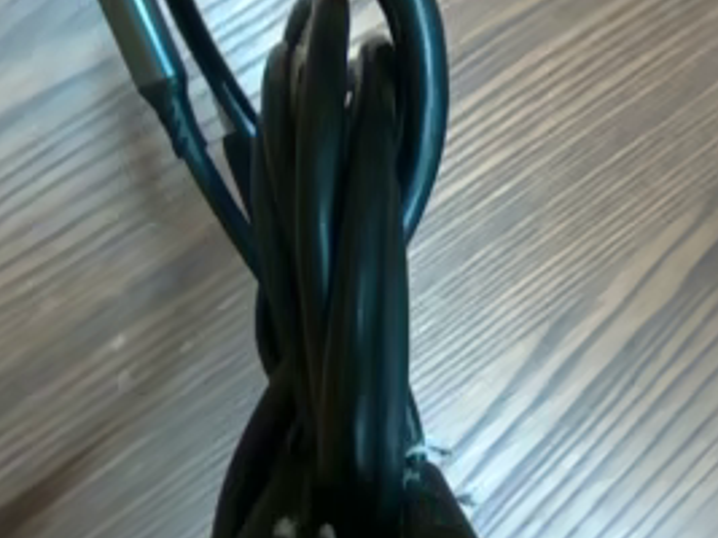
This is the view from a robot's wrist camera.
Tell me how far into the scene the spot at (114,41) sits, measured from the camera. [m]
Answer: Roughly 0.25 m.
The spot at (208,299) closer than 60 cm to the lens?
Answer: Yep.
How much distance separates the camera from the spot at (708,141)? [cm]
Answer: It's about 30 cm away.
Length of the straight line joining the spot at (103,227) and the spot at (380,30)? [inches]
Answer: Close to 4 in.
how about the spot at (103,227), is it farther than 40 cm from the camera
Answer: Nope.
